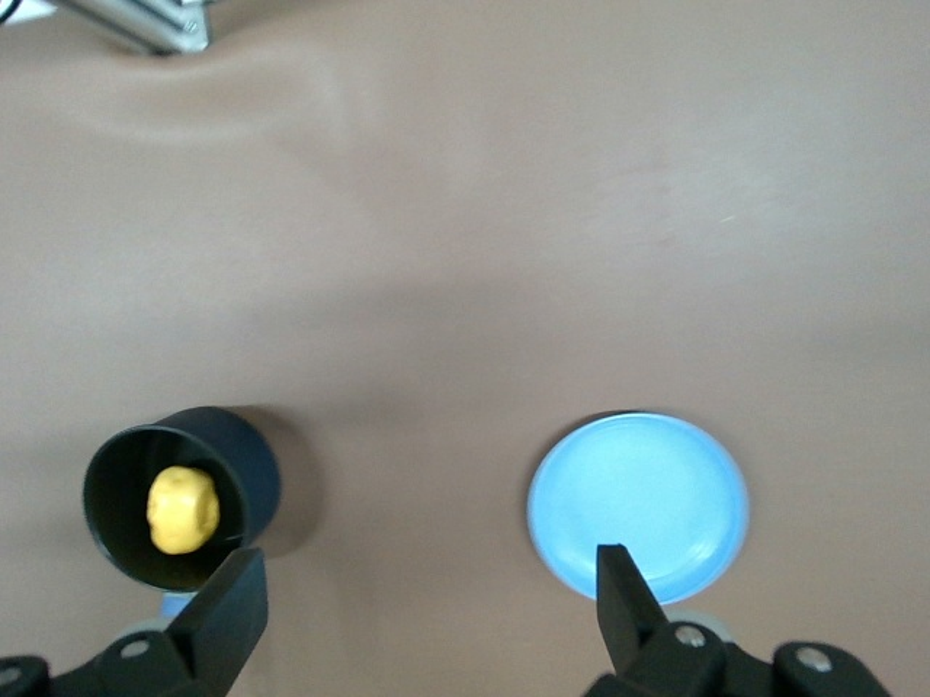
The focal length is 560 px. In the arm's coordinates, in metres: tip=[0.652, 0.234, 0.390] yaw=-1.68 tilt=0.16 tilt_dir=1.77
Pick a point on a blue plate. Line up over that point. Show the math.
Blue plate: pixel (644, 482)
Spot straight below the gripper: (515, 346)
Gap right in the image ≈ 0.126 m
Gap up in the image ≈ -0.132 m
Image right, in the arm's axes = (cos(yaw), sin(yaw)) = (cos(-1.68), sin(-1.68)) = (-0.109, -0.994)
Image up, in the arm's axes = (-sin(yaw), cos(yaw)) = (0.994, -0.109)
Move = gap right × image right + gap up × image up = 0.126 × (-0.109, -0.994) + (-0.132) × (0.994, -0.109) = (-0.145, -0.111) m
Target = tip + move = (0.652, 0.234) + (-0.145, -0.111) = (0.507, 0.123) m
Length of the move = √((-0.145)² + (-0.111)²) = 0.183 m
Lined up before moving (within 0.02 m)? 0.183 ≥ 0.02, so no
